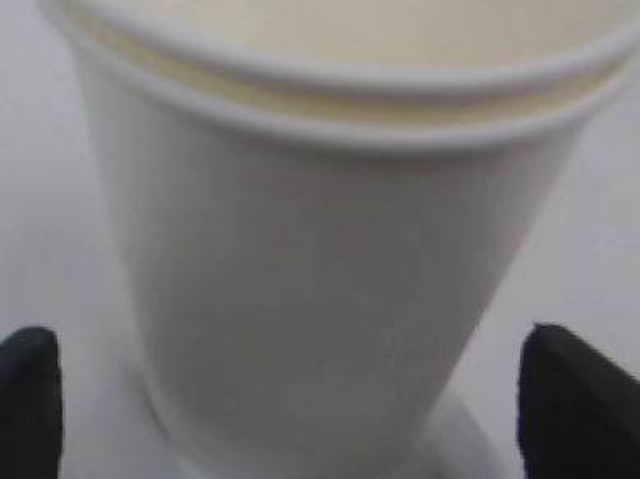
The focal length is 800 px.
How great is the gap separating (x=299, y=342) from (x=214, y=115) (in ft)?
0.115

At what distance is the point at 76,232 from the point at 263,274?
0.094 m

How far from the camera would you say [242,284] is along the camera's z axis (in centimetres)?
9.0

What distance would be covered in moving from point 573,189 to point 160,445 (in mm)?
113

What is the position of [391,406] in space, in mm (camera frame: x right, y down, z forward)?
(10, 23, 117)

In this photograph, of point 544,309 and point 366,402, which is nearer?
point 366,402

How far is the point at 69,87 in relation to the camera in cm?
20.4

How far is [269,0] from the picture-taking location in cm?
12.5

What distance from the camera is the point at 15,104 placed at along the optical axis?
19.7 cm

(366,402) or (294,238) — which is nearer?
(294,238)

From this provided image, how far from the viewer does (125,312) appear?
0.510ft

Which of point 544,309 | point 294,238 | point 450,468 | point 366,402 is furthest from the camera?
point 544,309

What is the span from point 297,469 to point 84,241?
0.071 meters

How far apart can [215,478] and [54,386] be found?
0.106 feet

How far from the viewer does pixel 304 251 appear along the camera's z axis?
0.271ft

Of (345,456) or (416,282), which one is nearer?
(416,282)

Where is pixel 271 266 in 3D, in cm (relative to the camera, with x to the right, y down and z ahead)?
(-0.5, 0.3, 8.5)

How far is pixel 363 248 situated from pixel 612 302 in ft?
0.341

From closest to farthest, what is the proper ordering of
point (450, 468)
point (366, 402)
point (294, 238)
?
point (294, 238)
point (366, 402)
point (450, 468)

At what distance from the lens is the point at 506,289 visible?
170 mm

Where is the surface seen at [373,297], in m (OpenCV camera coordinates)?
(0.006, 0.006, 0.091)

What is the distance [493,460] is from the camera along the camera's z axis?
0.142m

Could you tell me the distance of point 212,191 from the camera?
0.079 meters
